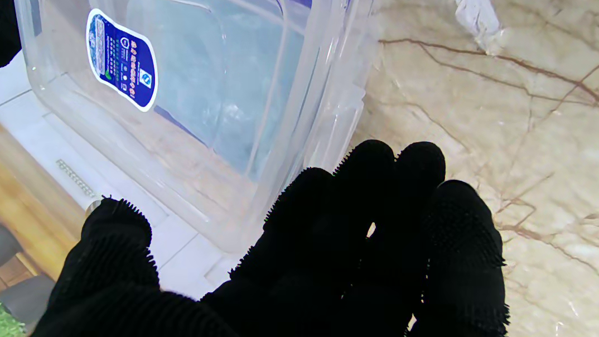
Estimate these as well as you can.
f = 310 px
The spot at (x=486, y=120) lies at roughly 18.0 cm from the camera.
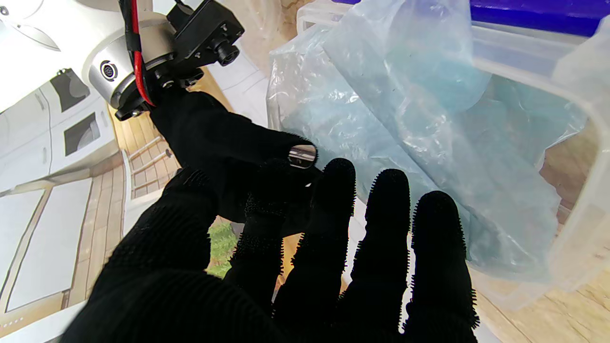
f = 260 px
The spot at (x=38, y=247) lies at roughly 53.3 cm from the camera.
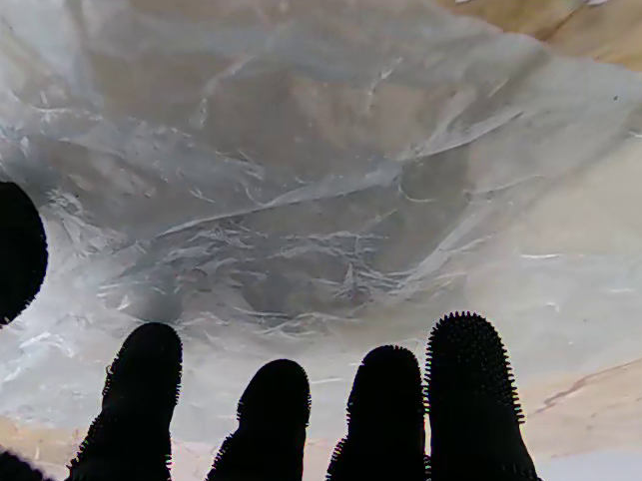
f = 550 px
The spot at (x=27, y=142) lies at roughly 9.4 cm from the camera.
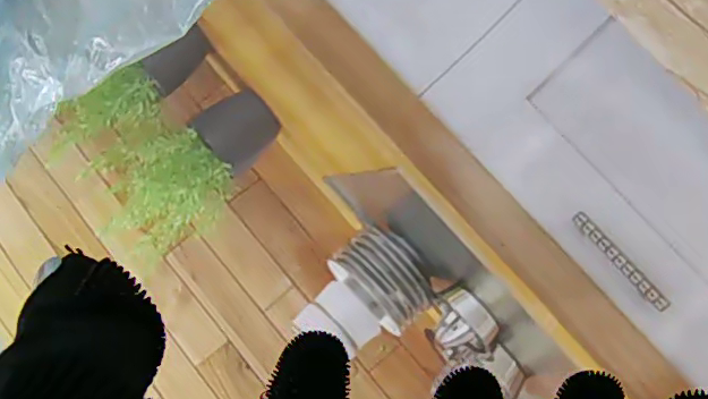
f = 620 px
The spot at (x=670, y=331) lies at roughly 35.7 cm from the camera.
